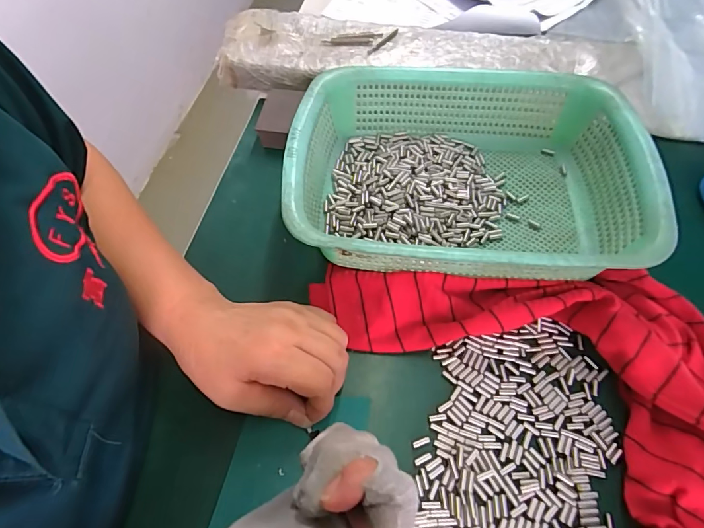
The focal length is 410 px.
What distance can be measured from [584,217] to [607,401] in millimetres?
169

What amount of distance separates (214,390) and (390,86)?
32.6 cm

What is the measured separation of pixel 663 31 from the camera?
0.565m

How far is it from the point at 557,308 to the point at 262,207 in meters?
0.281

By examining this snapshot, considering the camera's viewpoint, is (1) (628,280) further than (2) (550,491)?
Yes

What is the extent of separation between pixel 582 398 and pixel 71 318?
13.60 inches

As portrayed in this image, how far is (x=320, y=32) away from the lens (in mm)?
496

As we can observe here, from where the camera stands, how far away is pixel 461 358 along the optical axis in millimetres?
333

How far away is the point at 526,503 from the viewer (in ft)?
0.926

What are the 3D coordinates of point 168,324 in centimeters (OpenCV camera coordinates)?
(-13.0, 4.3, 29.1)

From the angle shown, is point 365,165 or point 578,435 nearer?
point 578,435

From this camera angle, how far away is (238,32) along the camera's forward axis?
0.487m

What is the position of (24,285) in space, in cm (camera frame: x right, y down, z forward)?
(-14.4, 1.0, 18.0)

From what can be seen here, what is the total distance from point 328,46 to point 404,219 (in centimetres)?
25.2

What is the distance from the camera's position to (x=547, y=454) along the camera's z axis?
0.979 feet

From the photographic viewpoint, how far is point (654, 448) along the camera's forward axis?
28.5 cm

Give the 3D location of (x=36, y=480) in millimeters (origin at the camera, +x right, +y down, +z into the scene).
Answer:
(-139, 95, 181)

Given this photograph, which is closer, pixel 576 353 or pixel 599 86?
pixel 576 353

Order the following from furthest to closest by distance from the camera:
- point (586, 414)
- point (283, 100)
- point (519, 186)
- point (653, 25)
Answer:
point (653, 25), point (283, 100), point (519, 186), point (586, 414)

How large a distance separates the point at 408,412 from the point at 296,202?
18.3 cm

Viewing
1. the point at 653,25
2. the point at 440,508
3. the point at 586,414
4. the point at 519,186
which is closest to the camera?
the point at 440,508

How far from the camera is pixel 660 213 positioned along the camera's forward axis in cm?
30.8

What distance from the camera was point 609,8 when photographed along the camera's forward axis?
1.991 feet
